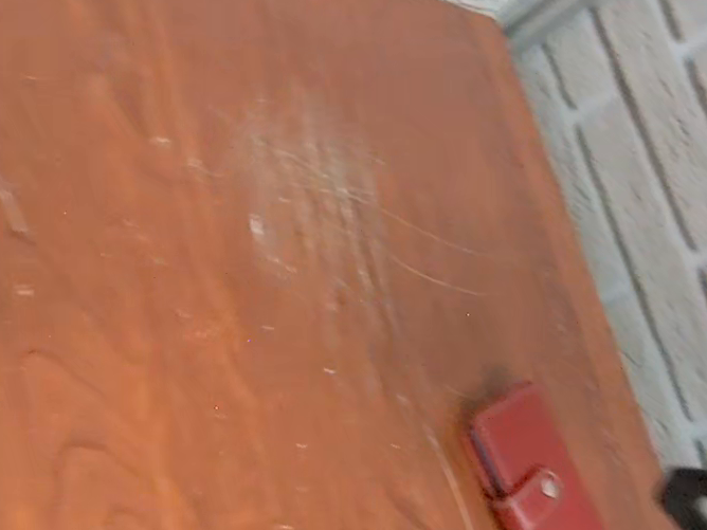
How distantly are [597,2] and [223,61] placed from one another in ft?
1.31

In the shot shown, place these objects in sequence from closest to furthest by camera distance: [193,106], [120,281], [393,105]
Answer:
[120,281]
[193,106]
[393,105]

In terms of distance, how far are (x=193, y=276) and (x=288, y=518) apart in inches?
4.67

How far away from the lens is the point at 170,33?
15.74 inches

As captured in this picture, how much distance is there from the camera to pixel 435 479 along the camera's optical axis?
0.42m

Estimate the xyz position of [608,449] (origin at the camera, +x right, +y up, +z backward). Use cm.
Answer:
(17.2, -12.6, -55.8)

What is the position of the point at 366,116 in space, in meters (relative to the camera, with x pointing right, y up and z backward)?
(0.002, 0.090, -0.502)

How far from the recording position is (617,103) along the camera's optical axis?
26.99 inches

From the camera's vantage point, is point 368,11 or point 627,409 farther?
point 627,409

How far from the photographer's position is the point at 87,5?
36.3cm

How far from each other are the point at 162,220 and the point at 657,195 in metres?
0.46

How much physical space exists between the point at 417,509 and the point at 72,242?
22.9cm

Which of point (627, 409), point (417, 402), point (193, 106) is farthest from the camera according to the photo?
point (627, 409)

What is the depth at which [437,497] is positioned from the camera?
414 mm

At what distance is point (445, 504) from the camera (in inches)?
16.37

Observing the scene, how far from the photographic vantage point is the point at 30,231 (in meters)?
0.29

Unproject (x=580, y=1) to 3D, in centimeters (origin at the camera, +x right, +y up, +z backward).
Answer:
(18.1, 20.7, -69.2)

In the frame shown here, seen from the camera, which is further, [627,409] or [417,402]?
[627,409]

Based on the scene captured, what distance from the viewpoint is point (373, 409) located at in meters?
0.40

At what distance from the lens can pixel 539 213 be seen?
24.27 inches

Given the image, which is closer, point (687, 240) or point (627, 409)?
point (627, 409)

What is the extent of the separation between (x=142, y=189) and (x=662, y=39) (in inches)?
19.09

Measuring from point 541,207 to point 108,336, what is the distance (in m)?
0.41
